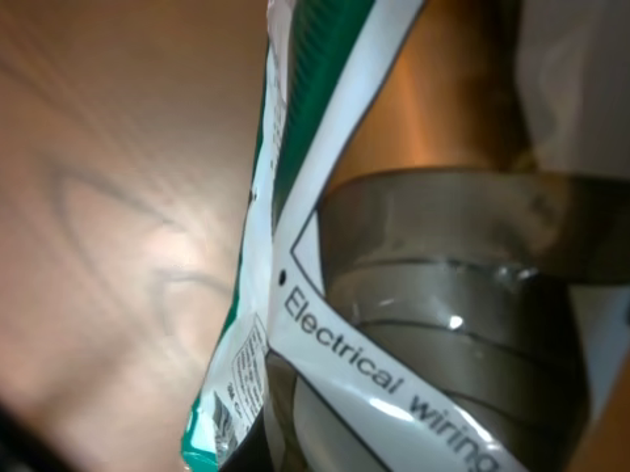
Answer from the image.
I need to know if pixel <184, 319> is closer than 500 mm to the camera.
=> Yes.
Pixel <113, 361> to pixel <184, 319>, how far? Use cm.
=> About 6 cm.
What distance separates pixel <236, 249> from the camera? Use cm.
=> About 28 cm.
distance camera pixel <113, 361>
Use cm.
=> About 30 cm.
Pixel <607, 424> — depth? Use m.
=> About 0.27 m.
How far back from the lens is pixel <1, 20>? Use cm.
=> About 27 cm.
